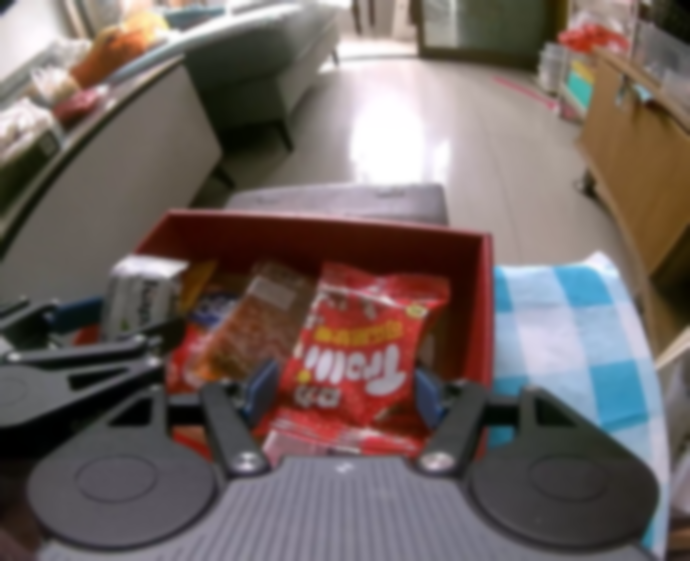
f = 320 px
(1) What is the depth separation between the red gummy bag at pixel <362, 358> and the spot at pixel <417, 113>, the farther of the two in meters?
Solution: 0.775
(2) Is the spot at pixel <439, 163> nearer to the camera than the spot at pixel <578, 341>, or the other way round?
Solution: spot at pixel <578, 341>
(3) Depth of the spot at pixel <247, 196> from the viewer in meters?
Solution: 0.387
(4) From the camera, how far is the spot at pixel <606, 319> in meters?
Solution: 0.205
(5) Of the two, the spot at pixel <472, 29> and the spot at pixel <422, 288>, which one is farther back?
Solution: spot at pixel <472, 29>
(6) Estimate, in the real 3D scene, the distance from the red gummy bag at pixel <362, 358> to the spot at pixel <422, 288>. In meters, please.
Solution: 0.043
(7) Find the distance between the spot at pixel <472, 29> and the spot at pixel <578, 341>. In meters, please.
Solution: 1.660
